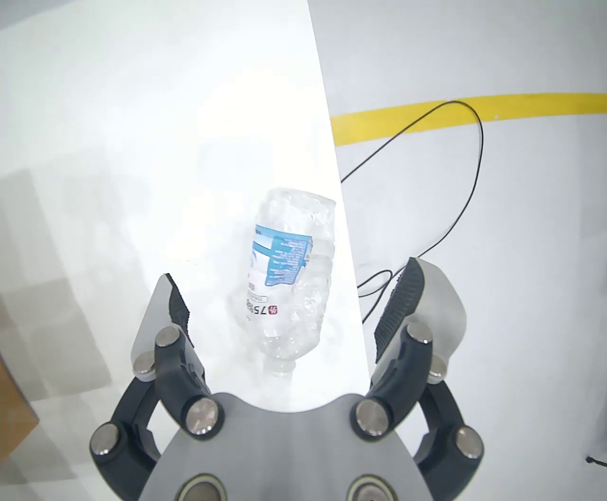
Estimate the camera's range to the spot at pixel (529,395). Roughly is fine.
roughly 42in

What distance separates the spot at pixel (426,54) from the camera? Roughly is fine.
roughly 30in

From this vantage point, how far off is the spot at pixel (171,342)? Roughly is fine.
roughly 3in

